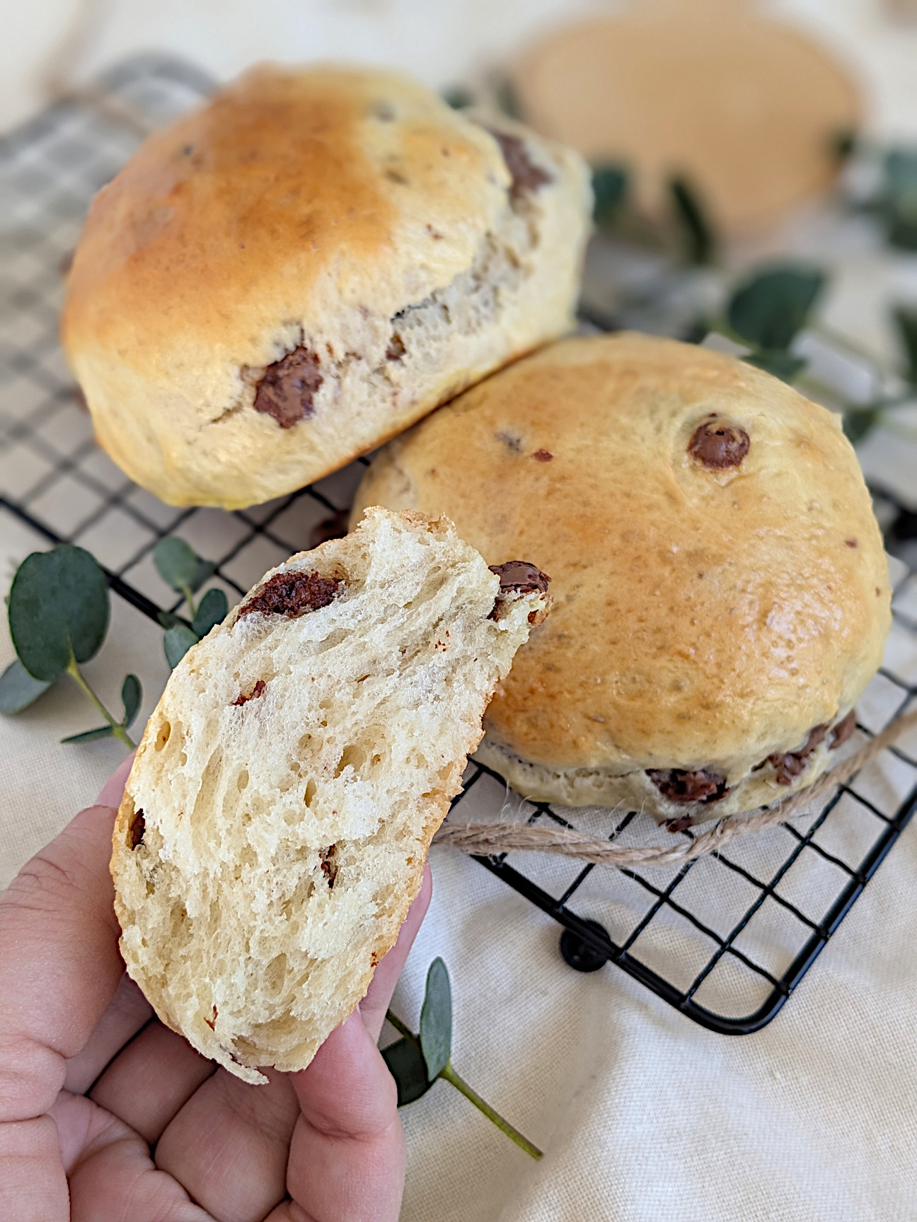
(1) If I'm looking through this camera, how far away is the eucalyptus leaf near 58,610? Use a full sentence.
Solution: The depth of the eucalyptus leaf near 58,610 is 29.6 cm.
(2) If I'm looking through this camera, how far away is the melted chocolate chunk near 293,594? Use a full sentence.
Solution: The depth of the melted chocolate chunk near 293,594 is 24.1 cm.
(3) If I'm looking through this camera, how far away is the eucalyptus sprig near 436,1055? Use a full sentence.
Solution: The depth of the eucalyptus sprig near 436,1055 is 27.2 cm.
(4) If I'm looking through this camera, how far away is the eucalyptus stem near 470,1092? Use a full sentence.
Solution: The depth of the eucalyptus stem near 470,1092 is 27.6 cm.
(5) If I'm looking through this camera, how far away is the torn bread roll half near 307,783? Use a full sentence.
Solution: The depth of the torn bread roll half near 307,783 is 23.8 cm.
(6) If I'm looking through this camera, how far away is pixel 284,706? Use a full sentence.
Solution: The depth of pixel 284,706 is 23.8 cm.
